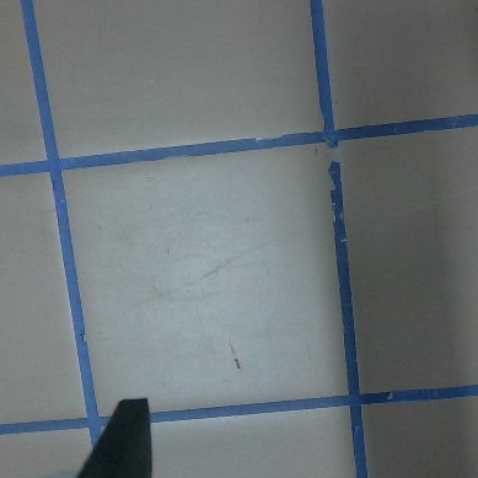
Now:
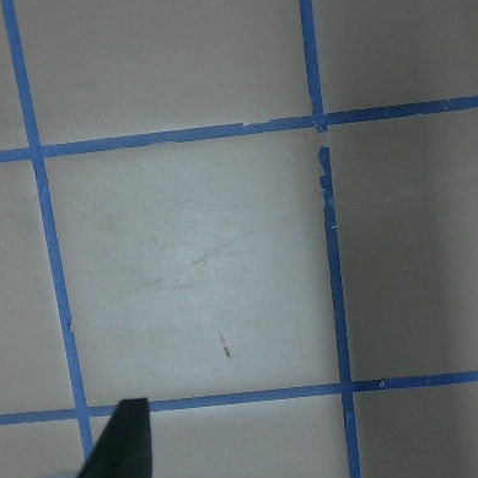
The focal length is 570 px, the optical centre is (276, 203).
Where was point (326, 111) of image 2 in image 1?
[337, 127]
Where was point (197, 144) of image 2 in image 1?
[211, 158]
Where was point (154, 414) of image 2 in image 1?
[164, 423]
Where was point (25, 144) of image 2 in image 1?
[43, 157]
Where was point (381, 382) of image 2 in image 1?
[389, 395]
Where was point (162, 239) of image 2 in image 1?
[175, 250]
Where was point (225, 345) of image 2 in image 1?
[235, 357]
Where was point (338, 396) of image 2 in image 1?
[347, 408]
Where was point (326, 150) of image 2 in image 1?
[336, 165]
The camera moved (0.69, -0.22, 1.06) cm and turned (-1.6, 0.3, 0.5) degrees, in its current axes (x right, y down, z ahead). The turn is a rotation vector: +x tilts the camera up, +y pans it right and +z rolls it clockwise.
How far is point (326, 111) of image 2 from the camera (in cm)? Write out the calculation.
Same point in image 1: (337, 127)
Lens distortion: small
Corrected for the turn = (337, 127) rotated by (1.6, -0.3, -0.5) degrees = (333, 110)
Disparity in x = 333 - 326 = 7 px, too small to triangulate
Depth: about 47.0 cm
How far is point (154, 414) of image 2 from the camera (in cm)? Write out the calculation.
Same point in image 1: (164, 423)
Lens distortion: small
Corrected for the turn = (164, 423) rotated by (1.6, -0.3, -0.5) degrees = (164, 406)
Disparity in x = 164 - 154 = 10 px
Pixels from centre = 164 - 276 = -112 px
Depth = (focal length * move right - pixels from centre * move ahead) / disparity = (570 * 0.69 - (-112) * 1.06) / 10 = (393.3 - (-118.72)) / 10 = 512.02 / 10 = 51.2 cm
